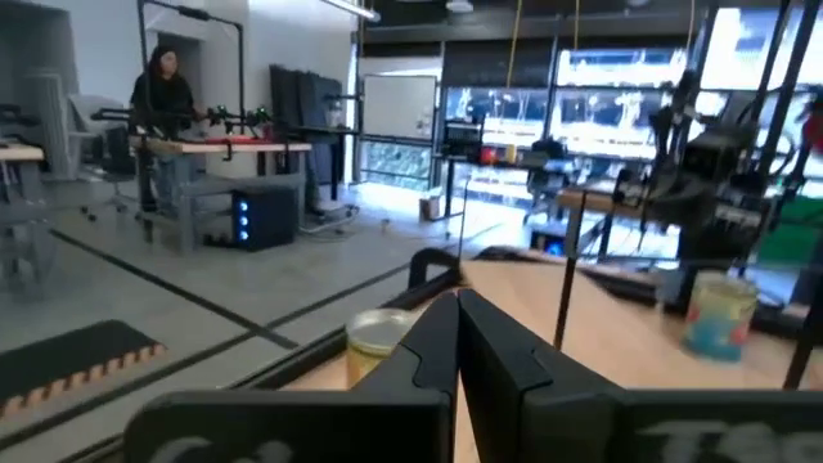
From where this photo was taken, how far away is the can near (724, 295) in centimetres? No need to be exact. 51 cm.
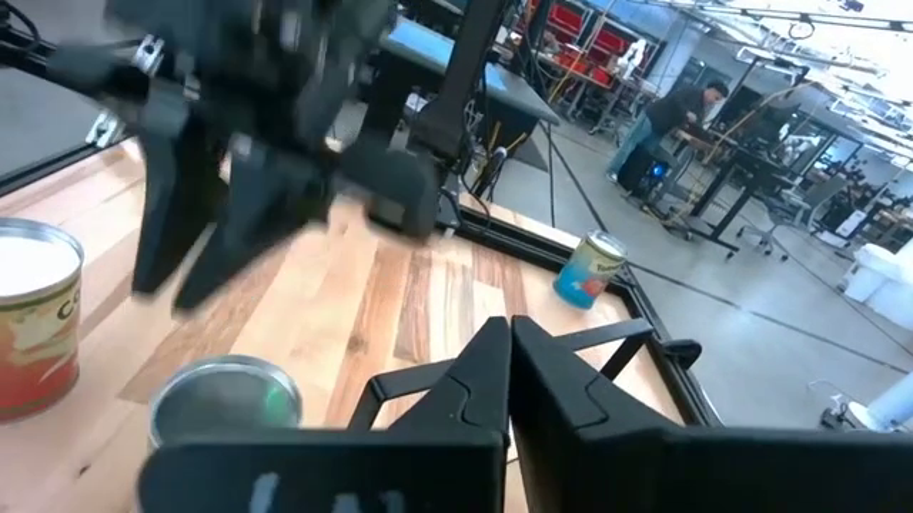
From where this photo was taken, how far away is the blue-sided can near (594, 264) in centimetres? No need to be exact. 64 cm.
